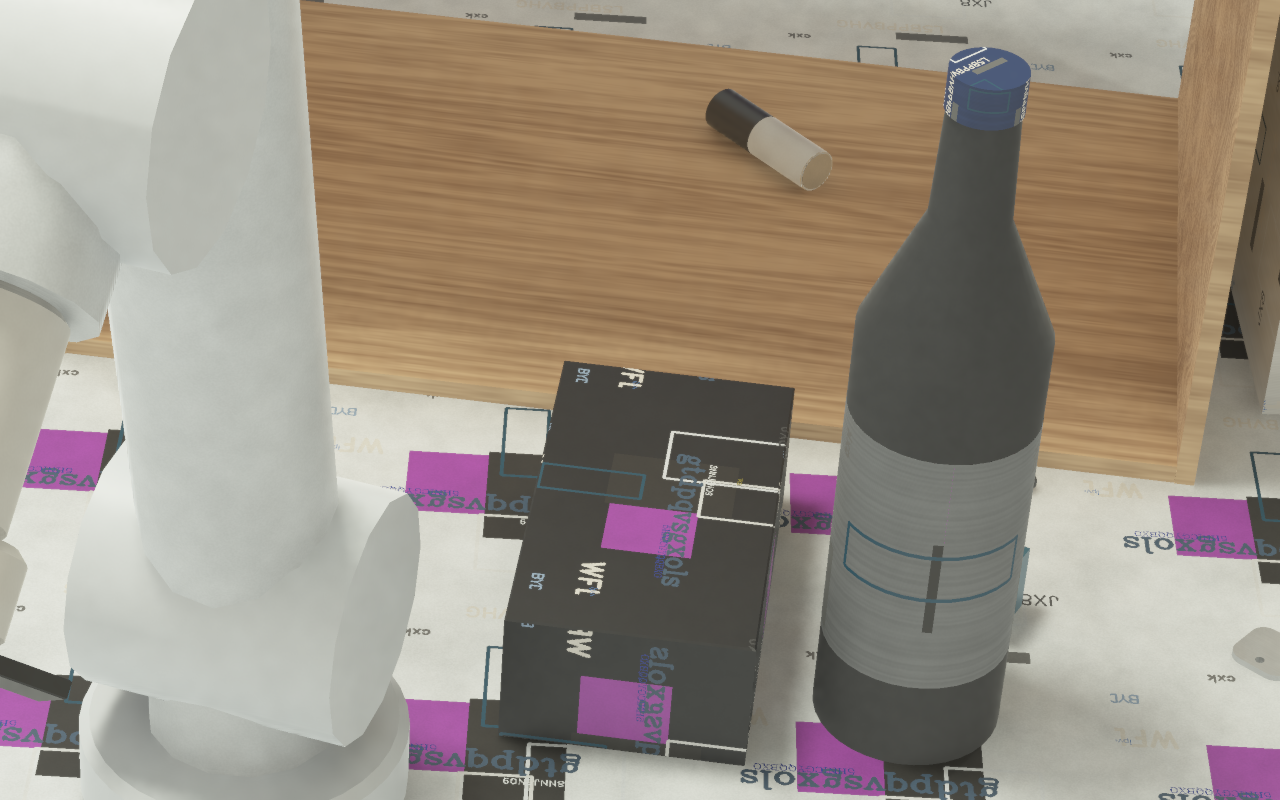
Q1. Find the distance between point [721, 343] and the camera. Reply in plain English.
A1. Roughly 1.78 metres.

Q2. From the camera's point of view, is the box located at [647, 564] or point [353, 279] farther away? Reply in plain English.
A2. It would be point [353, 279].

Q3. The battery located at [769, 139] is how far from the camera? Reply in plain English.
A3. Roughly 1.89 metres from the viewpoint.

Q4. please estimate depth for the bottle located at [939, 450]
Reply in plain English.
A4. I'd say 1.47 metres.

